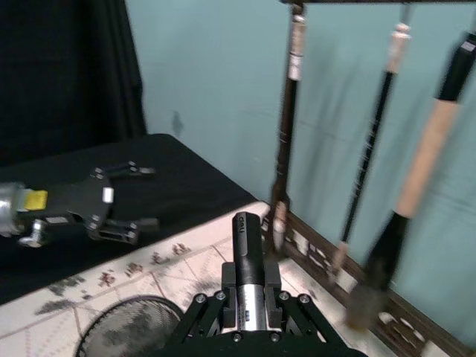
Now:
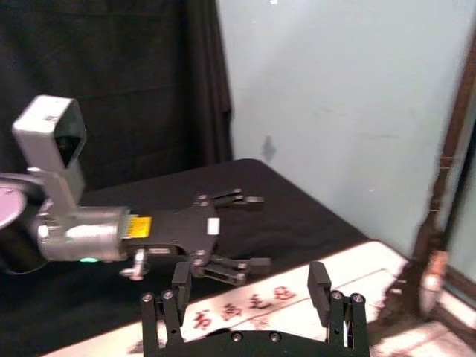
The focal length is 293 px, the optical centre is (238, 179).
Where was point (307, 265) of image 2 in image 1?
[204, 224]
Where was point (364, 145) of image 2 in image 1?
[250, 121]
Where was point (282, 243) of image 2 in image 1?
[183, 208]
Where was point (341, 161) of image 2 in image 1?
[234, 134]
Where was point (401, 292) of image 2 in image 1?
[264, 236]
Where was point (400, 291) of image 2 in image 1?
[263, 236]
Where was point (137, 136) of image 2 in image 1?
[38, 111]
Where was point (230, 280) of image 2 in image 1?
[123, 239]
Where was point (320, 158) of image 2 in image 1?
[219, 132]
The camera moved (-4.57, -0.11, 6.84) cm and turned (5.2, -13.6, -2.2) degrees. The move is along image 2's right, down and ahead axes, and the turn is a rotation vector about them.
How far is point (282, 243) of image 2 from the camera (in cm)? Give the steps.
Match in image 1: (183, 208)
Lens distortion: small
With the camera's turn undone = (183, 208) rotated by (-5.2, 13.6, 2.2) degrees = (251, 234)
Shift in x = 251 - 282 = -31 px
Pixels from centre = 251 - 238 = 13 px
Depth = (focal length * move right - pixels from centre * move ahead) / shift = (293 * (-4.57) - 13 * 6.84) / (-31) = (-1339.01 - 88.92) / (-31) = -1427.93 / (-31) = 46.1 cm
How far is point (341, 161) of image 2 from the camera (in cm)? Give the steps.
Match in image 1: (234, 134)
Lens distortion: small
With the camera's turn undone = (234, 134) rotated by (-5.2, 13.6, 2.2) degrees = (306, 161)
Shift in x = 306 - 341 = -35 px
Pixels from centre = 306 - 238 = 68 px
Depth = (focal length * move right - pixels from centre * move ahead) / shift = (293 * (-4.57) - 68 * 6.84) / (-35) = (-1339.01 - 465.12) / (-35) = -1804.13 / (-35) = 51.5 cm
